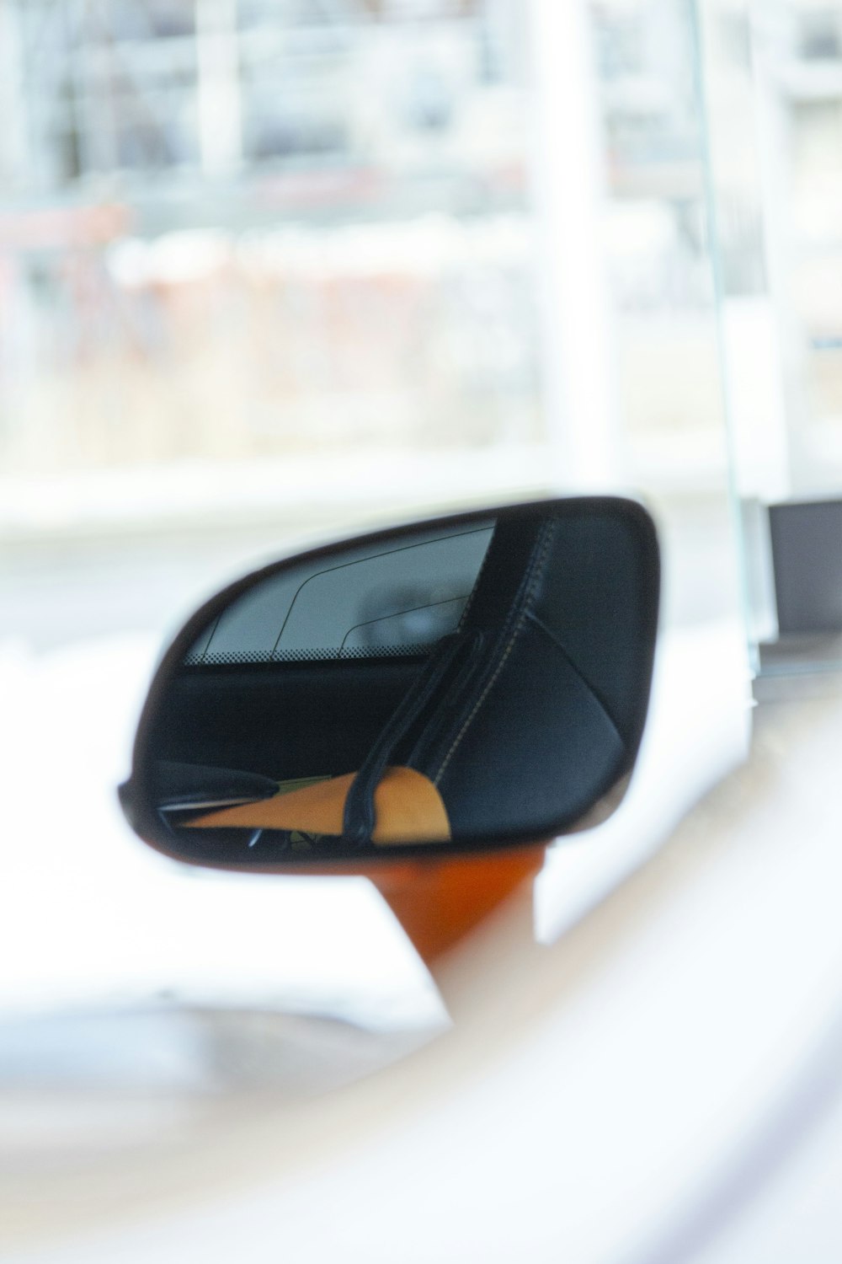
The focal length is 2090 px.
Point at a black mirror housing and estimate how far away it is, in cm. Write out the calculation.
Position in the image: (408, 694)
Endpoints: (120, 793), (654, 607)
Size in the image = √((654 - 120)² + (793 - 607)²) = 565 px
True size ≈ 21.0 cm
Depth = focal length × true size / size in the image = 2090 × 21.0 / 565 = 77.7 cm
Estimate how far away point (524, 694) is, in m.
0.776
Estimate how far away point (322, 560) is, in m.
0.794
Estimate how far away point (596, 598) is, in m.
0.777
